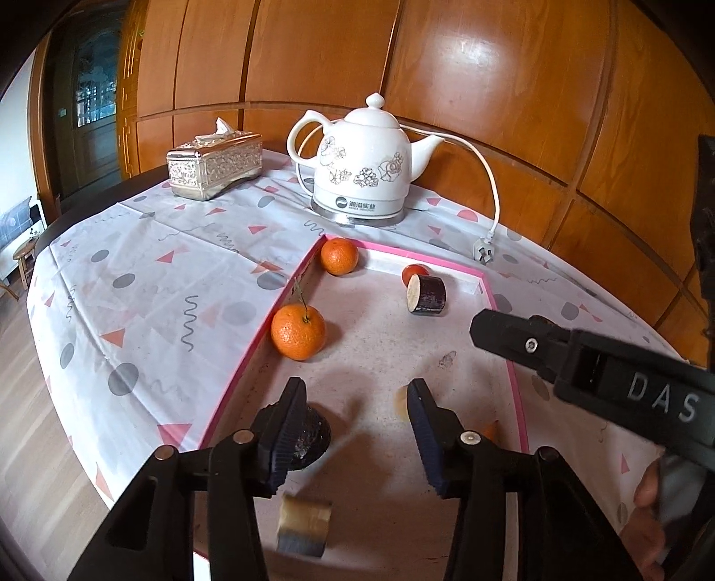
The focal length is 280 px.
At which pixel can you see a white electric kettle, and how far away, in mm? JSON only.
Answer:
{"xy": [362, 174], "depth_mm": 332}

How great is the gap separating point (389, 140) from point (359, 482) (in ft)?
1.235

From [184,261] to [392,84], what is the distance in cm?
45.9

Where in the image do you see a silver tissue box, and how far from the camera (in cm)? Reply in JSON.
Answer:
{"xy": [215, 165], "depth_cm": 37.9}

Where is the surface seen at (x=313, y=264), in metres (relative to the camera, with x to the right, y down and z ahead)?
(-0.040, -0.046, 0.264)

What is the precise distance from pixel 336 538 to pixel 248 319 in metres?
0.181

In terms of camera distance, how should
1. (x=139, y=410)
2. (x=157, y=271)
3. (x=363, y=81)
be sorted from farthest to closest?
(x=363, y=81) → (x=157, y=271) → (x=139, y=410)

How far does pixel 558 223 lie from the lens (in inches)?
15.25

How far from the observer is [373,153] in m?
0.317

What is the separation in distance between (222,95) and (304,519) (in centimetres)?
85.5

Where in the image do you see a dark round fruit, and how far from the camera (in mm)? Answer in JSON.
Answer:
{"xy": [313, 436], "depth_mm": 134}

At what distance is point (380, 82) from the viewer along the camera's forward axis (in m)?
0.378

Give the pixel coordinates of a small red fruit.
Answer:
(413, 270)

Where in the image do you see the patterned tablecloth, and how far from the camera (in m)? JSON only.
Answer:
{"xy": [157, 285], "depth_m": 0.234}

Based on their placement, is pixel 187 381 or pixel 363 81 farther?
pixel 363 81

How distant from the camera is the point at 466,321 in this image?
0.847ft

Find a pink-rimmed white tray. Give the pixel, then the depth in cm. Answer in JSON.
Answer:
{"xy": [485, 295], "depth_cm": 26.1}

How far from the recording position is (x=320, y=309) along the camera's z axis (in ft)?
0.793

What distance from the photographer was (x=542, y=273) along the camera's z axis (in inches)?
15.17

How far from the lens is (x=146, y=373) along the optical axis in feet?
0.528

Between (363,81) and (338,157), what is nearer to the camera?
(338,157)

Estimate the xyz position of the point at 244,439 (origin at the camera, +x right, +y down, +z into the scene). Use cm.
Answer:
(-3.5, 4.1, 7.5)

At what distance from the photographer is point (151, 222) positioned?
0.330 metres
